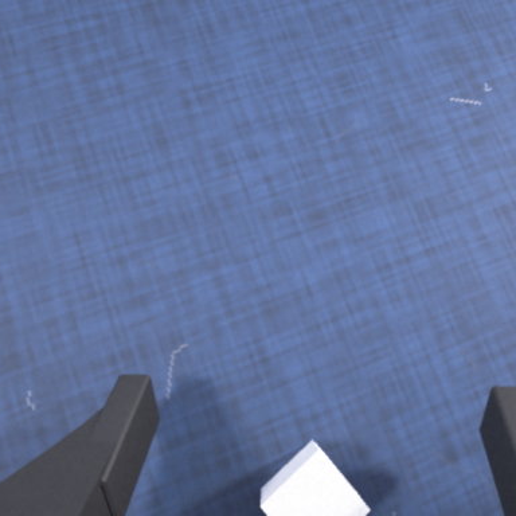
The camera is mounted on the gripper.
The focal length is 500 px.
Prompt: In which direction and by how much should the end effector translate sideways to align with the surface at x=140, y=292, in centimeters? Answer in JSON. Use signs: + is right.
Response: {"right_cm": -4.7}

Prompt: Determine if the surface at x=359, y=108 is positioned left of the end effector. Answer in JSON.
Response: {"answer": false}

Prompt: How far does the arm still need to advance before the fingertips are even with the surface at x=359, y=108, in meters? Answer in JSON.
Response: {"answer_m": 0.070}

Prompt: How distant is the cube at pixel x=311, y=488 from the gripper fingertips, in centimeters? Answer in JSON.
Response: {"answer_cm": 1.8}

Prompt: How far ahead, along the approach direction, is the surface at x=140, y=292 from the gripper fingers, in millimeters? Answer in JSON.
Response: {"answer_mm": 25}

